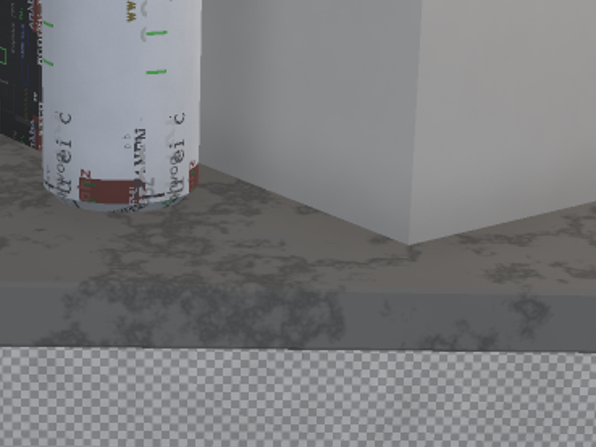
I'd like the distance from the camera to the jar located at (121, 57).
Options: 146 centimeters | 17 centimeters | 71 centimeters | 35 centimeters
71 centimeters
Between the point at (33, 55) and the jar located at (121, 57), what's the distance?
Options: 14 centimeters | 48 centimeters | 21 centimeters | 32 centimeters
14 centimeters
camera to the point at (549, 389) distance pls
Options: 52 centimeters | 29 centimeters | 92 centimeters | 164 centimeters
164 centimeters
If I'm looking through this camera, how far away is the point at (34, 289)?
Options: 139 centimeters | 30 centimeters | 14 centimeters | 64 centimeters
64 centimeters
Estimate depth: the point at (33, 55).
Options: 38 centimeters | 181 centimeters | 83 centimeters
83 centimeters
